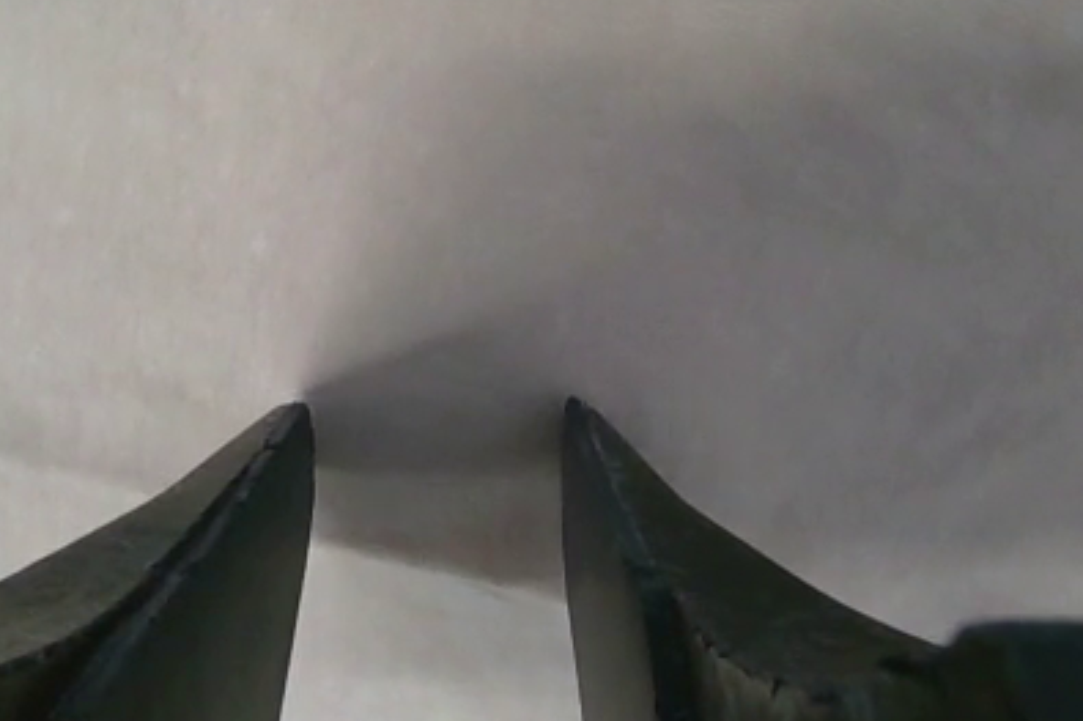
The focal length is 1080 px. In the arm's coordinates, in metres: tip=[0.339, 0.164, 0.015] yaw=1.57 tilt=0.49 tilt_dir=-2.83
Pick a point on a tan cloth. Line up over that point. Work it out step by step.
Tan cloth: at (105, 67)
Going straight down, the gripper lands at: (439, 422)
Offset right in the picture ≈ -0.043 m
Offset up in the picture ≈ 0.049 m
Picture right, in the arm's axes = (cos(yaw), sin(yaw)) = (cos(1.57), sin(1.57)) = (0.001, 1.000)
Picture up, in the arm's axes = (-sin(yaw), cos(yaw)) = (-1.000, 0.001)
Move = offset right * picture right + offset up * picture up = -0.043 * (0.001, 1.000) + 0.049 * (-1.000, 0.001) = (-0.049, -0.043) m
New position = tip + move = (0.339, 0.164) + (-0.049, -0.043) = (0.290, 0.121) m
Distance to move = sqrt((-0.049)^2 + (-0.043)^2) = 0.065 m
Lined up to begin with (within 0.02 m)? 0.065 >= 0.02, so no
